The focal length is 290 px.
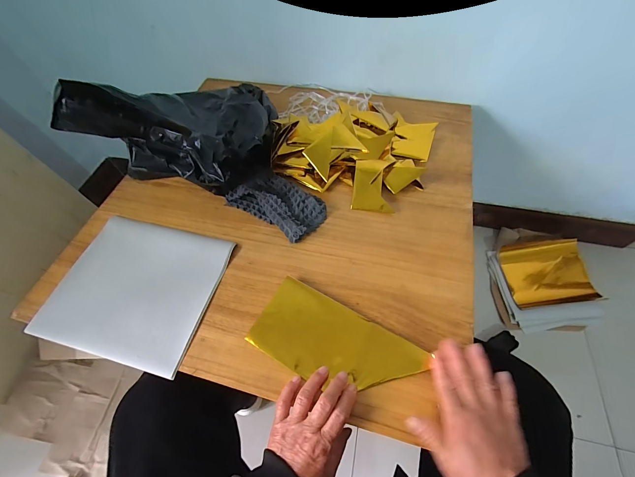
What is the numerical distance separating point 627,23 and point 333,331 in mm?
866

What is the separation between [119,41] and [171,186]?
0.849 meters

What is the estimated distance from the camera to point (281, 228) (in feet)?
1.570

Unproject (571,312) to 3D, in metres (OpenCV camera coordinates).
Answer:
(0.730, 0.213, 0.823)

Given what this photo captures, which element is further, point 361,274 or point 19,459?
point 19,459

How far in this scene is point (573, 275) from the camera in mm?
872

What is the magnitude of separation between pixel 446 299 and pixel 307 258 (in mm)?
215

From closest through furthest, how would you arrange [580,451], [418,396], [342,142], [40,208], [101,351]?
[418,396], [101,351], [342,142], [580,451], [40,208]

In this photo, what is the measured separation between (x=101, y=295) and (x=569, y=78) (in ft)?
3.559

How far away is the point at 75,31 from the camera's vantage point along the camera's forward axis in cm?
92.3

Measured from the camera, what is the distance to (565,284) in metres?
0.862

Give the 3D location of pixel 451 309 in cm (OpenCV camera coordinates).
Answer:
(18.8, 10.0, 40.4)

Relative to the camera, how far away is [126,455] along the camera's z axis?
346mm

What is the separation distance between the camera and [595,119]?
2.324ft

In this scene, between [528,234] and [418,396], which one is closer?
[418,396]

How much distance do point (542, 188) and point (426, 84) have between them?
0.457 metres

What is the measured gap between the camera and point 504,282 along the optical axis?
2.871ft

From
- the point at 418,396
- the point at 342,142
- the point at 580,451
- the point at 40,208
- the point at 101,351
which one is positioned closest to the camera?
the point at 418,396

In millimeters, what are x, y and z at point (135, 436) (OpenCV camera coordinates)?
(-226, 245, 355)

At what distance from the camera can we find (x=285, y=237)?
19.07 inches

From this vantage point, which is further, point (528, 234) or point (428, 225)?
point (528, 234)

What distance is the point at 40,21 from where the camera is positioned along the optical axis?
2.873 feet

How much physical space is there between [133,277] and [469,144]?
2.154ft
